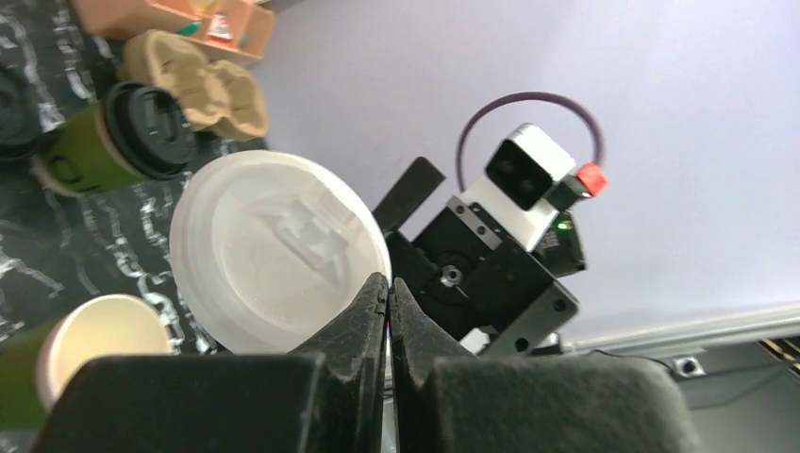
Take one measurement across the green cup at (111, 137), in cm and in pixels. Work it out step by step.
Real span: about 7.7 cm
Edge pixels: (104, 98), (120, 187)
Span in pixels = sqrt((120 - 104)^2 + (187 - 98)^2) = 90 px
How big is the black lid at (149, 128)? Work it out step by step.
Real span: about 8.6 cm
Edge pixels: (124, 82), (174, 175)
Span in pixels = sqrt((174 - 124)^2 + (175 - 82)^2) = 106 px
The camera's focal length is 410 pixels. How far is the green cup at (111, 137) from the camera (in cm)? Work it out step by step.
Distance from the camera = focal length * real span / span in pixels = 410 * 7.7 / 90 = 35.1 cm
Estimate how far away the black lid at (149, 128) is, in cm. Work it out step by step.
Distance from the camera = focal length * real span / span in pixels = 410 * 8.6 / 106 = 33.3 cm
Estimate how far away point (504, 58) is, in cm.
69.1
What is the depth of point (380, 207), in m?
0.260
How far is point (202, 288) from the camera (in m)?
0.161
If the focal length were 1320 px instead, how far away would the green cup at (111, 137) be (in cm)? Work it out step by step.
Distance from the camera = focal length * real span / span in pixels = 1320 * 7.7 / 90 = 112.9 cm
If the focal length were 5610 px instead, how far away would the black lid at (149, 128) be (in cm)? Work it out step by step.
Distance from the camera = focal length * real span / span in pixels = 5610 * 8.6 / 106 = 455.2 cm
